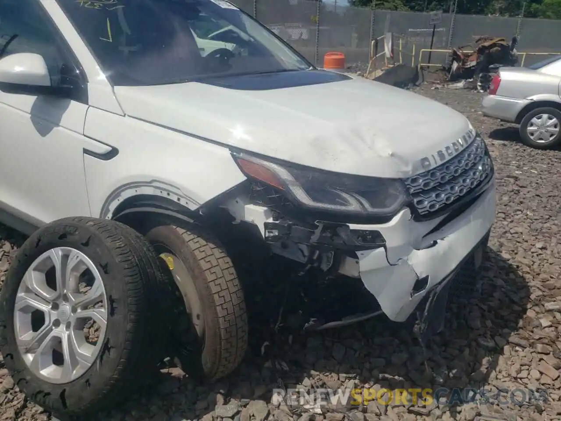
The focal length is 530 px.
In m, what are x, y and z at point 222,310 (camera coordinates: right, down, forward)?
(-0.26, 0.44, 2.36)

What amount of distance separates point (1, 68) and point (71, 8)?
1.72 feet

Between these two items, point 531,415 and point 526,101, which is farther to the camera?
point 526,101

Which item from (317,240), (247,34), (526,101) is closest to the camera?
(317,240)

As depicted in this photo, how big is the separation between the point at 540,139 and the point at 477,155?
5575mm

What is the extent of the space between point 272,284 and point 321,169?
1.16m

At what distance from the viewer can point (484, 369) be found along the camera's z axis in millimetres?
2799

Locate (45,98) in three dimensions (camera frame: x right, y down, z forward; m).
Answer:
(-1.26, -0.60, 2.85)

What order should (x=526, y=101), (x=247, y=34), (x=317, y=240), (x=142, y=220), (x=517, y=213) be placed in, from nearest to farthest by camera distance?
(x=317, y=240) < (x=142, y=220) < (x=247, y=34) < (x=517, y=213) < (x=526, y=101)

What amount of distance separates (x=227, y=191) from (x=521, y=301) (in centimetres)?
223

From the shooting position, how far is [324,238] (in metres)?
2.21

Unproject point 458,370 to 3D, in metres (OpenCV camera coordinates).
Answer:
(0.93, 0.84, 2.77)

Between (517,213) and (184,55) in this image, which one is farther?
(517,213)

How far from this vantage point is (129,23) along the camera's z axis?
3.05 meters

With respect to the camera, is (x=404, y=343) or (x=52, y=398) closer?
(x=52, y=398)

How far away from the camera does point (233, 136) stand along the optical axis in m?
2.32

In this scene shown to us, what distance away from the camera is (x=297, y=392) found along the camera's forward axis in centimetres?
260

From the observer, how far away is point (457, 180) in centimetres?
263

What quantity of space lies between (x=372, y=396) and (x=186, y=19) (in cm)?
251

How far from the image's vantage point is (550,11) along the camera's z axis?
3984cm

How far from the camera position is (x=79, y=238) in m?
2.40

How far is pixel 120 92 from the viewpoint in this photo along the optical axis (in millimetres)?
2605

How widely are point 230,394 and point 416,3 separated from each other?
41.6 metres
